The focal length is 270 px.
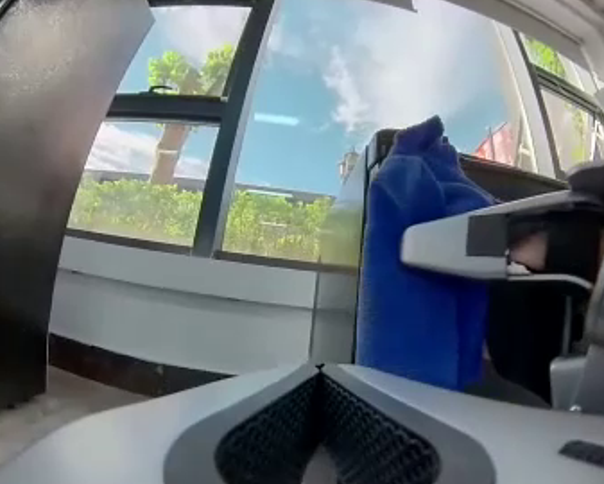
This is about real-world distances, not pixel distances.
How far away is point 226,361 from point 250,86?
1.068 metres

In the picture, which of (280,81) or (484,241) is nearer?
(484,241)

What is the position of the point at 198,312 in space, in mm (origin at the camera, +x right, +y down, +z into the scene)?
(-270, 184, 674)

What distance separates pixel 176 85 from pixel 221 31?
41.2 cm

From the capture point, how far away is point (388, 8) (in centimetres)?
125.0

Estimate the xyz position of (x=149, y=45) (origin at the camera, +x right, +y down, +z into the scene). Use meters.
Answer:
(-0.844, -1.057, 1.176)

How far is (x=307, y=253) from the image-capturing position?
1.030 metres

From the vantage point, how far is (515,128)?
4.036 feet

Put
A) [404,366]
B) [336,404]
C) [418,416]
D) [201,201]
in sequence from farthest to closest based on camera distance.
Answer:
[201,201] → [404,366] → [336,404] → [418,416]

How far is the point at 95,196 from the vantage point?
3.435ft

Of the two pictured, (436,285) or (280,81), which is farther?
(280,81)

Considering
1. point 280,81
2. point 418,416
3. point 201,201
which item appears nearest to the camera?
point 418,416

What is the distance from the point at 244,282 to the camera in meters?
0.681

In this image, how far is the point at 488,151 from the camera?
3.893 feet

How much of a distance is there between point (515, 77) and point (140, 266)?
223.8cm

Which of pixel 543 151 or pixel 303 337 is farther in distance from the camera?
pixel 543 151

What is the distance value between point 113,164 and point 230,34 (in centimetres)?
88.6

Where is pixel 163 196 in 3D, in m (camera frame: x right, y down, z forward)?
(-0.570, -0.186, 1.051)

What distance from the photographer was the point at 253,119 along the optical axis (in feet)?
3.579

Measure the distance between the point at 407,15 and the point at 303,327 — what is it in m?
1.794

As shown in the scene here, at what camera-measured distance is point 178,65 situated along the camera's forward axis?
116.1 centimetres

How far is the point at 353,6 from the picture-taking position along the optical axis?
1230 mm

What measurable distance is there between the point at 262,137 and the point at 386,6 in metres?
1.181
